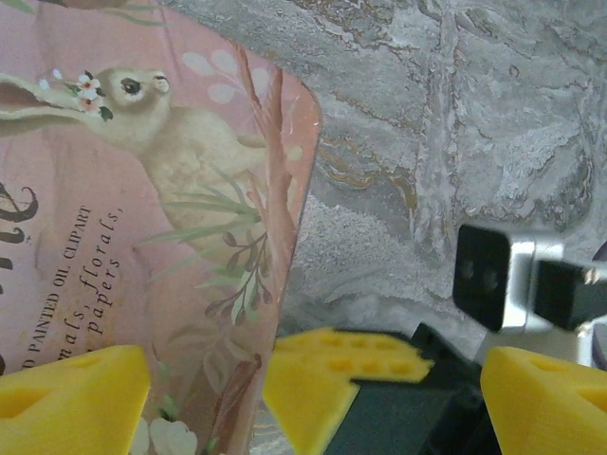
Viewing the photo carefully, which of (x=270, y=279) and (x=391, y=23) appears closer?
(x=270, y=279)

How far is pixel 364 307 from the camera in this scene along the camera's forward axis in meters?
0.230

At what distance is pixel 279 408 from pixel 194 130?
101mm

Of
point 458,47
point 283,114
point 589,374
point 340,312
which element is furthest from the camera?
point 458,47

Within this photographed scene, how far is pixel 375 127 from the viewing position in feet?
0.811

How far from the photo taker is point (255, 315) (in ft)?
0.357

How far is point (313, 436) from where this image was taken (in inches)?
4.95

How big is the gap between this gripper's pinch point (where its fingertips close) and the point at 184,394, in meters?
0.036

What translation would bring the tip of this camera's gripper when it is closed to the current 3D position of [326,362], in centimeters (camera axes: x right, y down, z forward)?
(0.6, 1.6, 4.7)

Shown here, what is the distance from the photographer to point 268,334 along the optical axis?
0.364 ft

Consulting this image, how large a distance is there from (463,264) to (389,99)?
13.6 cm

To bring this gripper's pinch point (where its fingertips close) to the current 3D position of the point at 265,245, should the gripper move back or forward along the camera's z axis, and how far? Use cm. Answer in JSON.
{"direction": "forward", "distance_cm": 1.9}

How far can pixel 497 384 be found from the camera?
0.086 meters

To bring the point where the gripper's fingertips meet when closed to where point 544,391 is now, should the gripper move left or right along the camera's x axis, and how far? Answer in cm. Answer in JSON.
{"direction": "right", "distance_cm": 4.3}

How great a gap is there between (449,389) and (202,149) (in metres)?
0.114

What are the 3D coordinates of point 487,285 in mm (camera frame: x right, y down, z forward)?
(74, 24, 153)

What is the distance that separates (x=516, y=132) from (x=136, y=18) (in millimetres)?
318

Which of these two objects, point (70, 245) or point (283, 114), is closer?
point (70, 245)

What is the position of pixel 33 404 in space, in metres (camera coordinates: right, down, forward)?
(-0.050, 0.032, 0.067)

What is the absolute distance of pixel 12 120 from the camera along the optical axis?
85mm

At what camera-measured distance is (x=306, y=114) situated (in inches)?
4.83

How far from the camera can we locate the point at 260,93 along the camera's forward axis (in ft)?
0.378

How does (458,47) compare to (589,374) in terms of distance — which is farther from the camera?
(458,47)

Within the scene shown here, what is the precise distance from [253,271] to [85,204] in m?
0.047

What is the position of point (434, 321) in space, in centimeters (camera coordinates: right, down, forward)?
(8.8, 6.5, 25.7)

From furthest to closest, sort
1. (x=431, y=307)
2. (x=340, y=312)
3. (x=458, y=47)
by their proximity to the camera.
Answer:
(x=458, y=47) → (x=431, y=307) → (x=340, y=312)

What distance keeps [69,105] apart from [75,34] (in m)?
0.019
